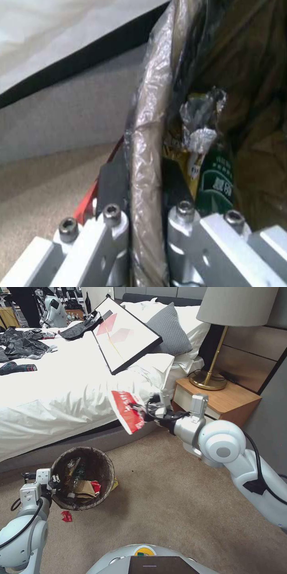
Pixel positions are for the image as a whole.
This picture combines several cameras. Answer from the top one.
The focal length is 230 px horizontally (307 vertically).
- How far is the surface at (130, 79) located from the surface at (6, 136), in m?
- 0.282 m or so.
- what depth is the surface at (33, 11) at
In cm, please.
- Close to 23.3 cm.
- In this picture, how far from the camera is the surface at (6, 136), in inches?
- Looks like 17.8 in.
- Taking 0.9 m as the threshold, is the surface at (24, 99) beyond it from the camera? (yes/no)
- no
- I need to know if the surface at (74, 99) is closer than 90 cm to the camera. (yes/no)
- yes
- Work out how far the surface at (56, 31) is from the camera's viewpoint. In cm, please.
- Close to 25.8 cm.
